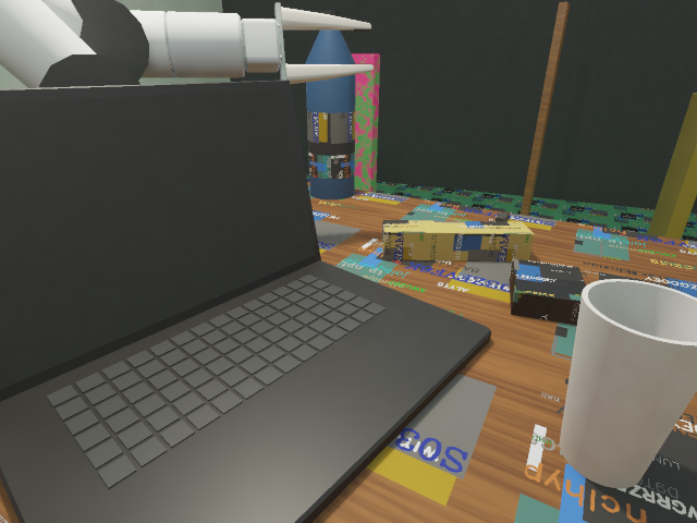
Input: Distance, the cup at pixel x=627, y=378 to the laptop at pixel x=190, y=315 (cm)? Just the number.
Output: 35
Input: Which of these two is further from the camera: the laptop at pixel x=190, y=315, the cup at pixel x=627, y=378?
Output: laptop
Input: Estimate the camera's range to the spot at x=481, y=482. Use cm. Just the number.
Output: 26
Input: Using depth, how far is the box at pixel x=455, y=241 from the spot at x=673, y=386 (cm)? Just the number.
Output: 34
